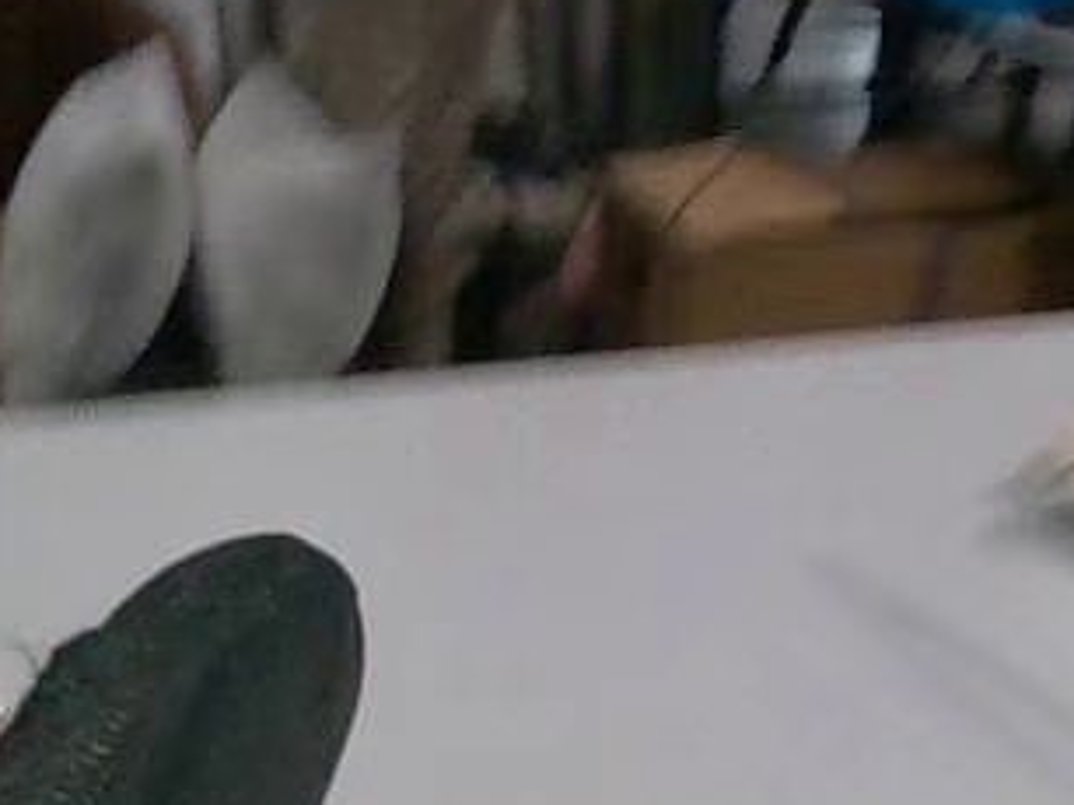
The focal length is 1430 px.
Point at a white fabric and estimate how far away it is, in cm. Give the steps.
Pixel: (103, 204)
Edge pixels: (9, 209), (189, 236)
Span in pixels = sqrt((189 - 9)^2 + (236 - 209)^2) = 182 px
True span ≈ 12.8 cm
Depth = focal length * true span / span in pixels = 1430 * 12.8 / 182 = 100.6 cm
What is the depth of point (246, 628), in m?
0.08
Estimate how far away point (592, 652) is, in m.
0.35
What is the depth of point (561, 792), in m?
0.30
